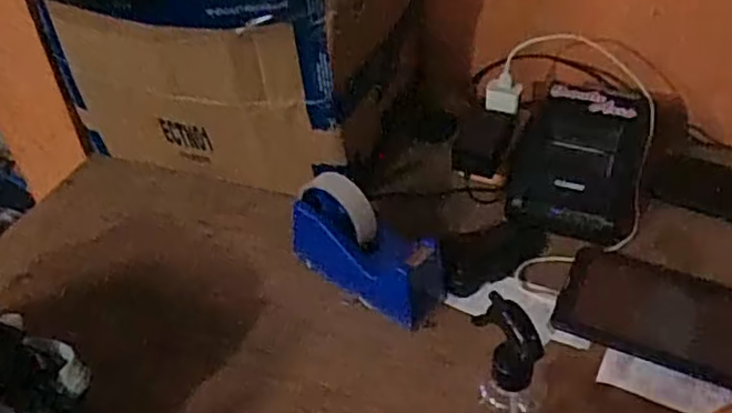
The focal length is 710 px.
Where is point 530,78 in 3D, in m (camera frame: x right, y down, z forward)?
(0.216, -0.168, 0.938)

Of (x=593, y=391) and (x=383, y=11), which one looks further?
(x=383, y=11)

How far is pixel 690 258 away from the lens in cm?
71.2

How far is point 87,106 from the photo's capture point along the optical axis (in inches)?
34.19

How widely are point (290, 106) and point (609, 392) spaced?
1.332ft

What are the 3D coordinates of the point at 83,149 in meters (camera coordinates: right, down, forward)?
(-0.367, -0.074, 0.929)

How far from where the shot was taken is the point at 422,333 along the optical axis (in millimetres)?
674

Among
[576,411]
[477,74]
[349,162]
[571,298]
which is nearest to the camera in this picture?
[576,411]

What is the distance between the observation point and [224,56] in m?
0.692

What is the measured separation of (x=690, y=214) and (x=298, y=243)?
0.413 meters

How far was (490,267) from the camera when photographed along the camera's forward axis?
73.5cm

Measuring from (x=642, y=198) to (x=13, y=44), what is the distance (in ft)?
2.424

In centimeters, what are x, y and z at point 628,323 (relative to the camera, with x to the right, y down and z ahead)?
(24.6, 11.0, 67.0)

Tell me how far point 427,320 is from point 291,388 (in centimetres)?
14.3

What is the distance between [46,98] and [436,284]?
0.547 m

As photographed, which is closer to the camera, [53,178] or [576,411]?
[576,411]

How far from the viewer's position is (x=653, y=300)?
2.239ft

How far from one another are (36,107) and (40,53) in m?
0.094

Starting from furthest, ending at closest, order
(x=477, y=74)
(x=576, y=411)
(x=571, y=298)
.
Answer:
(x=477, y=74) → (x=571, y=298) → (x=576, y=411)

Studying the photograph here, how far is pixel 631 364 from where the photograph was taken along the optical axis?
0.631 m

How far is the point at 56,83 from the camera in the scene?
0.867 m

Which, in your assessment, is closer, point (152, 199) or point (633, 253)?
point (633, 253)

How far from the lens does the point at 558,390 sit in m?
0.623
